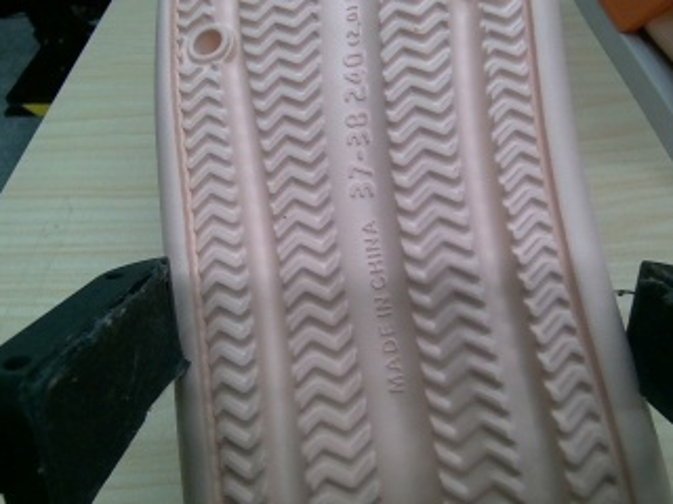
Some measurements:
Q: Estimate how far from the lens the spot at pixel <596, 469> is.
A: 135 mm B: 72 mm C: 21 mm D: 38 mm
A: B
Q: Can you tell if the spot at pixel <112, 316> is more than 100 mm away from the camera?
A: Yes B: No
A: B
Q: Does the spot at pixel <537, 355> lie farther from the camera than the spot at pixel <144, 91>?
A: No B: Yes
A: A
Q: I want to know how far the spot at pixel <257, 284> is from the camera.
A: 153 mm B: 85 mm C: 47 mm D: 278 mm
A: B
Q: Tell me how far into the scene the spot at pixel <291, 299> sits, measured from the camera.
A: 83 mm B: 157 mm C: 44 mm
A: A
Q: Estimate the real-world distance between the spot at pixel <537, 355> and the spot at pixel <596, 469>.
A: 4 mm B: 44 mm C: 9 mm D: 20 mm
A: D
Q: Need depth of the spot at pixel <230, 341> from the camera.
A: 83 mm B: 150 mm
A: A
